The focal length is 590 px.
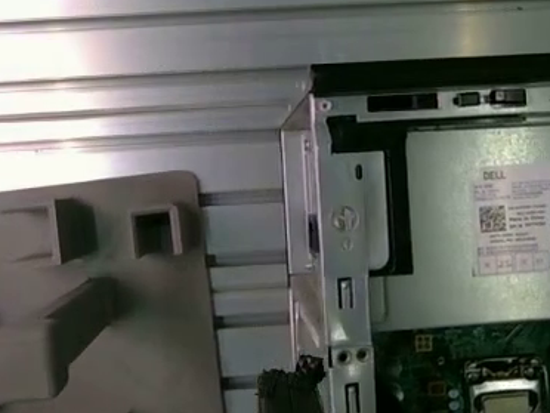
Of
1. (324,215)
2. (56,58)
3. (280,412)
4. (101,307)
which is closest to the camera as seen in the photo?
(280,412)

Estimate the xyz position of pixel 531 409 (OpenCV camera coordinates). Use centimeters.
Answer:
(15.9, 12.5, 37.7)

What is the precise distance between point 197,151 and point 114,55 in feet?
0.271

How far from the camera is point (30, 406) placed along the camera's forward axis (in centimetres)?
37.0

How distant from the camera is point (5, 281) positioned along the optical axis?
366 millimetres

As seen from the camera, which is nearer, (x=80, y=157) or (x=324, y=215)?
(x=324, y=215)

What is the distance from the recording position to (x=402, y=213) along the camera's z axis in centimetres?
21.7

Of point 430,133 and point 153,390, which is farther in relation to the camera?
point 153,390

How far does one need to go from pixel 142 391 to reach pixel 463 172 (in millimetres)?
250

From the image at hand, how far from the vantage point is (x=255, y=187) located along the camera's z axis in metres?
0.380

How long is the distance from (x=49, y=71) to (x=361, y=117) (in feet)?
0.790

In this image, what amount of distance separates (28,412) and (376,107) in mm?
297

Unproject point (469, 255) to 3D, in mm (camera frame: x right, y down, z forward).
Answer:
(75, 19, 231)

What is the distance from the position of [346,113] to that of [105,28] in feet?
0.725

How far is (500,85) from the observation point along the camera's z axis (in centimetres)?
21.9

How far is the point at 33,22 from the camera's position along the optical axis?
36.7 centimetres

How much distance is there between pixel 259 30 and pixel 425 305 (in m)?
0.222

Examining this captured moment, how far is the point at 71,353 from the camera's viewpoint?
0.265m

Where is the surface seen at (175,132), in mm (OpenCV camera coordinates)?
(-65, -48, 376)

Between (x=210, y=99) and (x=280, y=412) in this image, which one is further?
(x=210, y=99)

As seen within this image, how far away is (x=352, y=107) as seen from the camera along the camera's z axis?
0.216 meters

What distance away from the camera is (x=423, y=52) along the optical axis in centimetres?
38.3

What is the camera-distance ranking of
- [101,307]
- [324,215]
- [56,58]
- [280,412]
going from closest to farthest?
[280,412], [324,215], [101,307], [56,58]
